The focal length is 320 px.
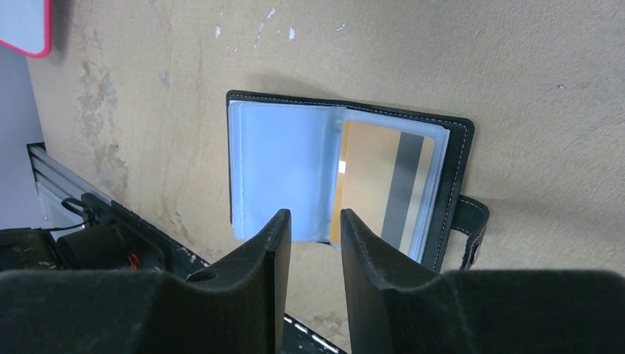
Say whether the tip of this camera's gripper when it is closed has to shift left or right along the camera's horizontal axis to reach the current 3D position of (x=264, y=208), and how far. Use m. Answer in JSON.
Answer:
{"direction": "left", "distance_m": 0.035}

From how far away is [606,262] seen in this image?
0.149 metres

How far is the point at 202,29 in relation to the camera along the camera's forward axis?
0.252 meters

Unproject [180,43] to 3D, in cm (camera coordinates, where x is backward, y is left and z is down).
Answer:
(-27.0, 11.7, -11.8)

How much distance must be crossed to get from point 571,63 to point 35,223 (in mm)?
790

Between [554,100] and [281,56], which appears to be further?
[281,56]

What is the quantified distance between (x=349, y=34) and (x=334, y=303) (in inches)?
7.67

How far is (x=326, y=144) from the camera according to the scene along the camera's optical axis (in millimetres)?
202

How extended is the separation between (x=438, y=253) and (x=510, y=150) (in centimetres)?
6.9

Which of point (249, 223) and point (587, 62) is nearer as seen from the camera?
point (587, 62)

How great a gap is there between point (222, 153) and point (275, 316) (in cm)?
20.7

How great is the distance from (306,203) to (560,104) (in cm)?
14.8

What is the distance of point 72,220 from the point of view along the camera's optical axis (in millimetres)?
512

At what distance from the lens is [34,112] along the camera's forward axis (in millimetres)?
530

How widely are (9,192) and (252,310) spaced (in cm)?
70.2

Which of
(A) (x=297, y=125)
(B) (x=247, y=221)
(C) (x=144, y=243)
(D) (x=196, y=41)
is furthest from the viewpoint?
(C) (x=144, y=243)

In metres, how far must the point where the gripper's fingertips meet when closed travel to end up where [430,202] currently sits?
0.070

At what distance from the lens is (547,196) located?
0.509 ft

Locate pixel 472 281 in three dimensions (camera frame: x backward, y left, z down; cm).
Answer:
(-3.3, -1.6, 1.0)

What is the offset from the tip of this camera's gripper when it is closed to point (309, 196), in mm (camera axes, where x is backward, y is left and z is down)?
(-66, 5, -6)

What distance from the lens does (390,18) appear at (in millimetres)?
173

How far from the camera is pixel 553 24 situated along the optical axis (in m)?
0.137

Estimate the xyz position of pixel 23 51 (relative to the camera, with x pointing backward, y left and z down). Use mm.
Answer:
(-378, 353, -156)

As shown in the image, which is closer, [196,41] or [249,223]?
[249,223]

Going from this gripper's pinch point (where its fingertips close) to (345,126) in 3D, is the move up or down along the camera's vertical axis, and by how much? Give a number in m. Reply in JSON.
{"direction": "up", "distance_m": 0.049}

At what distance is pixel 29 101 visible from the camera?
519 millimetres

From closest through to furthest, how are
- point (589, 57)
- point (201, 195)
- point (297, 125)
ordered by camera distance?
point (589, 57)
point (297, 125)
point (201, 195)
